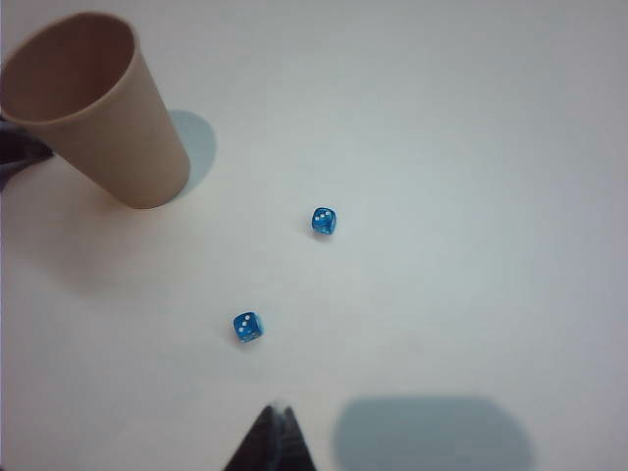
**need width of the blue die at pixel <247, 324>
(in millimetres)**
around 13 millimetres

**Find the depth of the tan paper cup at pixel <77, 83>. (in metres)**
around 0.258 metres

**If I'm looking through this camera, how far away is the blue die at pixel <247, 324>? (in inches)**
around 9.1 inches

